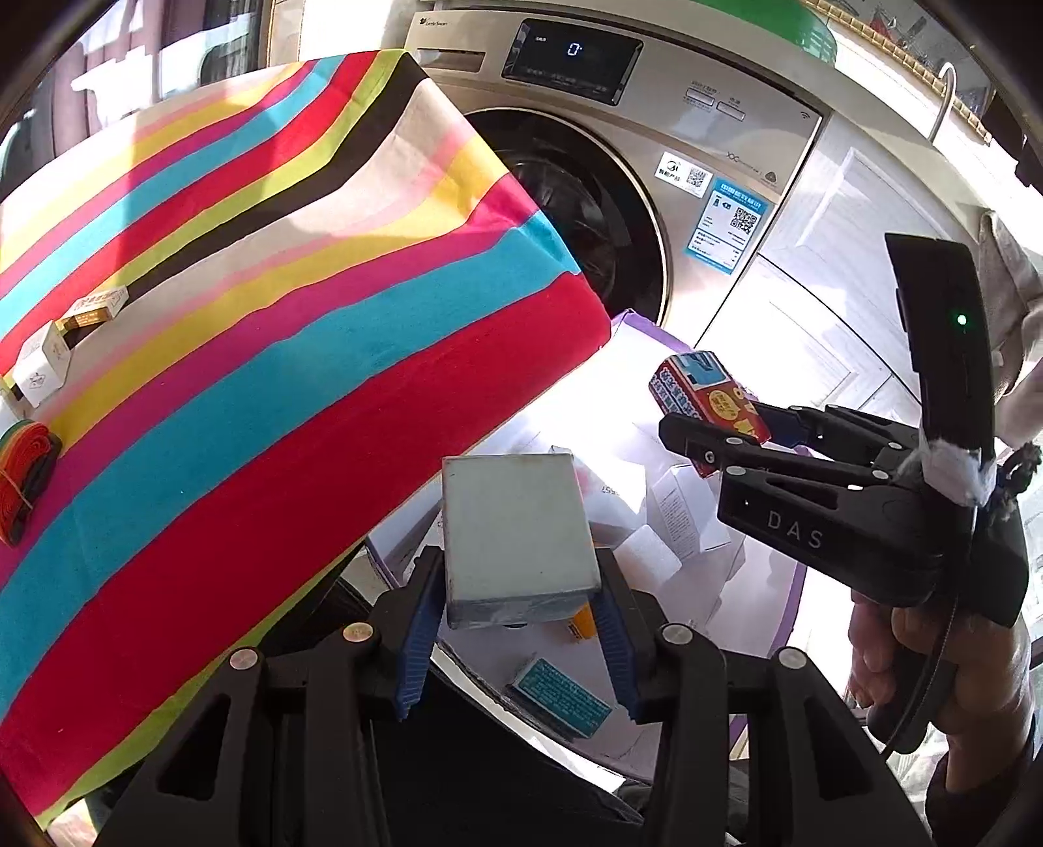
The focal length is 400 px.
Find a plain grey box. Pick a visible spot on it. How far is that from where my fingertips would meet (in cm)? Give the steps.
Where the fingertips would meet: pixel (513, 554), depth ≈ 13.1 cm
Plain grey box: pixel (519, 548), depth ≈ 10.2 cm
Forward = object depth − fingertip depth = 10.2 − 13.1 = -2.9 cm
Right of the fingertips ≈ 0.2 cm
Down from the fingertips ≈ -0.9 cm
Total distance = √(forward² + right² + down²) = √((-2.9)² + 0.2² + (-0.9)²) = 3.0 cm
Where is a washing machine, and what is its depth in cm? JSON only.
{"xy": [660, 157], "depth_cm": 33.6}
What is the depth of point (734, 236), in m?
0.358
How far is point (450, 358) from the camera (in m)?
0.215
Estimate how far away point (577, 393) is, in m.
0.414
